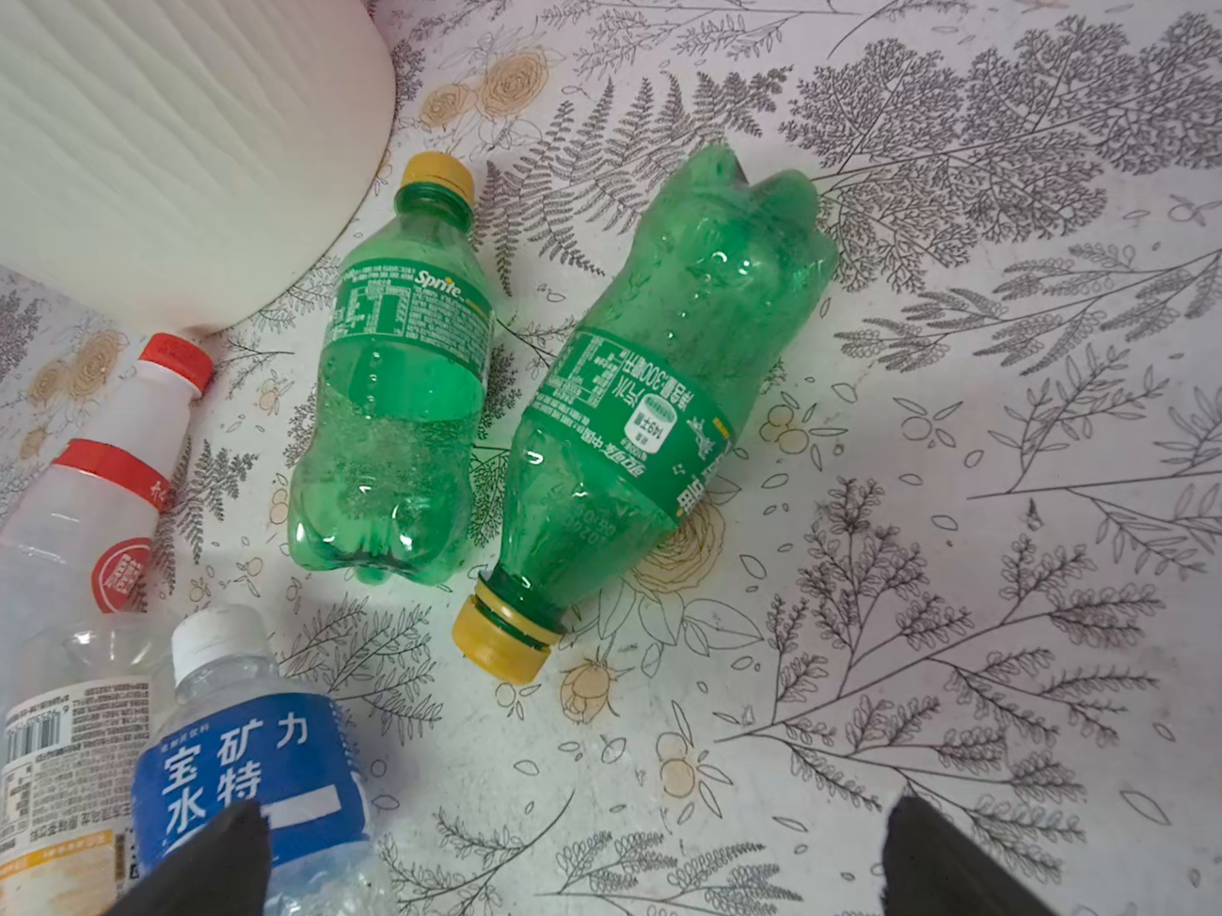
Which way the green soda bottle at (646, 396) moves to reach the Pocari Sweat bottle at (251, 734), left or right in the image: left.
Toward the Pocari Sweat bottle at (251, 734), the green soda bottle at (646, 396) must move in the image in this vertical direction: down.
